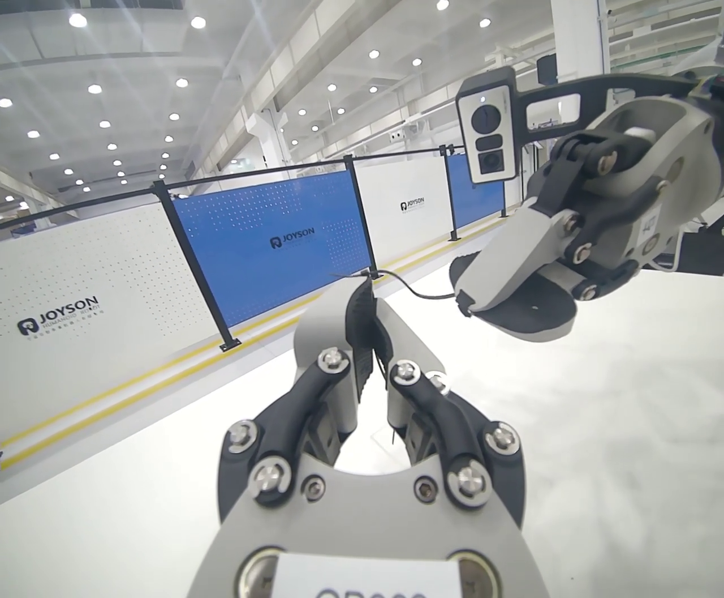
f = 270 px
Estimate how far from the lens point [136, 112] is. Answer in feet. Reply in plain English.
The camera's distance to point [136, 112] comes out to 15 ft.
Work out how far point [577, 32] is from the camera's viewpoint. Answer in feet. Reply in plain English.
As far as I can tell, point [577, 32] is 9 ft from the camera.
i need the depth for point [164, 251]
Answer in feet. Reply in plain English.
The distance from the camera to point [164, 251] is 5 ft.
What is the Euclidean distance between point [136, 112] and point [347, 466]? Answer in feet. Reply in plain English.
The real-world distance between point [136, 112] and point [347, 466] is approximately 23 ft.
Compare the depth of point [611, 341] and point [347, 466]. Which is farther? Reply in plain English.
For point [611, 341] versus point [347, 466], the deeper object is point [611, 341].
